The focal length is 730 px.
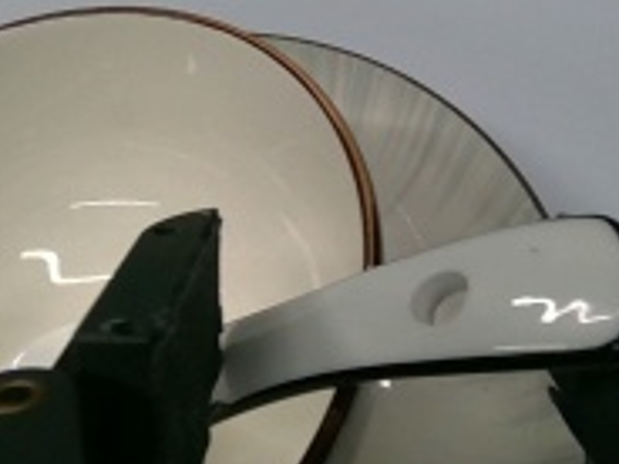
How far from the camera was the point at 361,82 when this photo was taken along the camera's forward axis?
17.6 cm

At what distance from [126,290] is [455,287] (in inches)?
1.47

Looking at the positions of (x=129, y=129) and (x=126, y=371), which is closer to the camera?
(x=126, y=371)

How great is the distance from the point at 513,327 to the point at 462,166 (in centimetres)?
8.1

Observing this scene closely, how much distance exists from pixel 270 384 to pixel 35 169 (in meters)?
0.07

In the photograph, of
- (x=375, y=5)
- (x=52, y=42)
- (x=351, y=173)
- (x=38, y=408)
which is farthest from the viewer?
(x=375, y=5)

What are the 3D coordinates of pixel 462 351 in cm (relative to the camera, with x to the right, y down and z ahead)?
(1.9, 1.5, 9.2)

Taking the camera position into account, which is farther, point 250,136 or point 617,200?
point 617,200

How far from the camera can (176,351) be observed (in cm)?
7.4

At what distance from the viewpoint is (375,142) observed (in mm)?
173

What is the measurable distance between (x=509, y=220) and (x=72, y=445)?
11.3 centimetres

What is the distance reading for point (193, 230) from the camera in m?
0.09

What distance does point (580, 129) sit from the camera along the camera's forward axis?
19.4 cm

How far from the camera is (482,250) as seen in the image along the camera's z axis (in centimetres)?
8.4

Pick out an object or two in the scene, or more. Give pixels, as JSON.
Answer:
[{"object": "white ceramic spoon", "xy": [442, 311]}]

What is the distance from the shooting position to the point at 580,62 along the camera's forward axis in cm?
20.4

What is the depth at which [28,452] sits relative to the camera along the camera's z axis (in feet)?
0.19

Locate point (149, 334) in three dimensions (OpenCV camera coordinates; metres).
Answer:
(-0.015, 0.010, 0.069)
